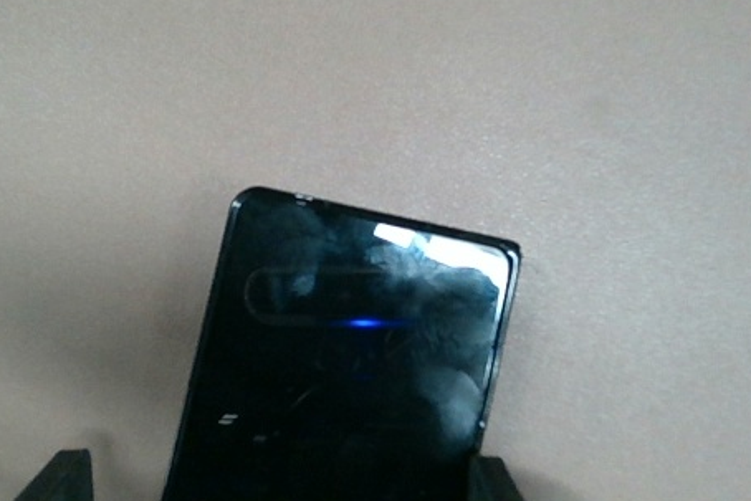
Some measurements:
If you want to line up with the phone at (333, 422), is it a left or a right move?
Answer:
right
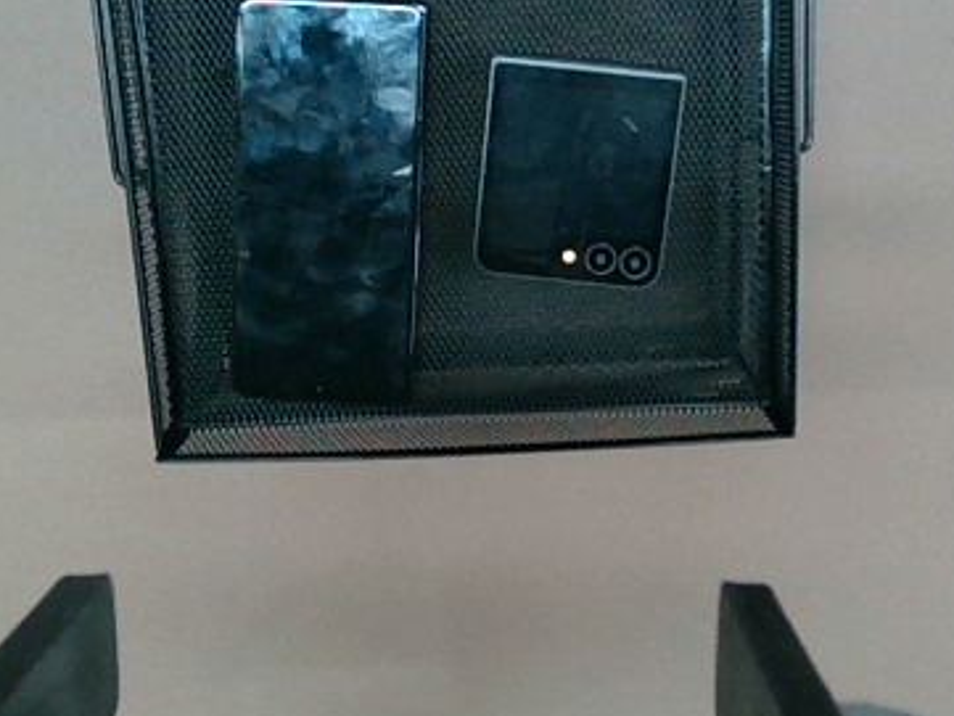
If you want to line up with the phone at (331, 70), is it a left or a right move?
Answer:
left
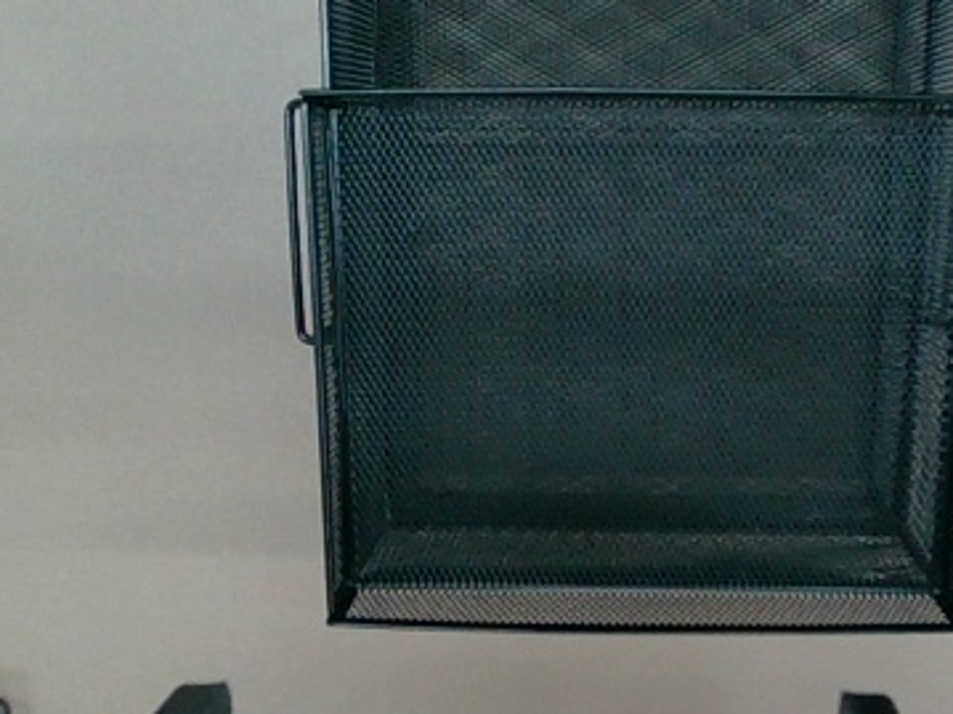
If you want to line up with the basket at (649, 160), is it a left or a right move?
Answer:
right
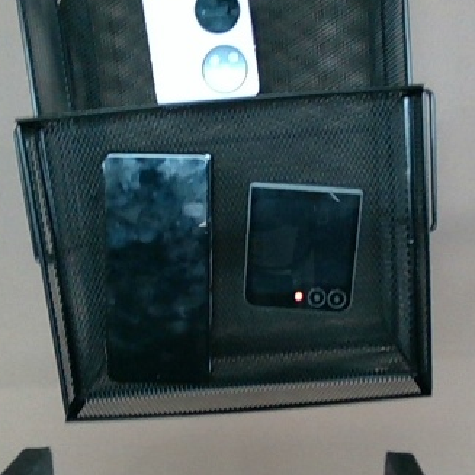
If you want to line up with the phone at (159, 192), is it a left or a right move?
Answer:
left
